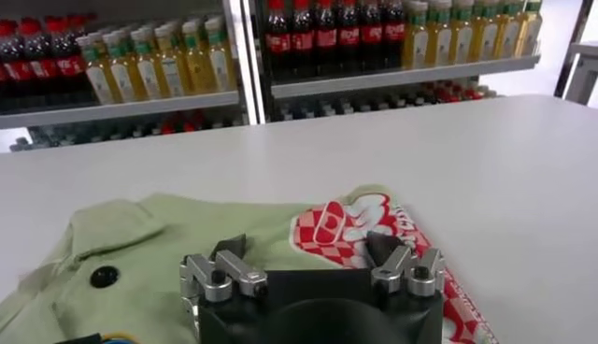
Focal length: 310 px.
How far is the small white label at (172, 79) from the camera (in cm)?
89.7
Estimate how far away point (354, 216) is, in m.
0.241
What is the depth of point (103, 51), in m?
0.906
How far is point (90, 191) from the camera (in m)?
0.328
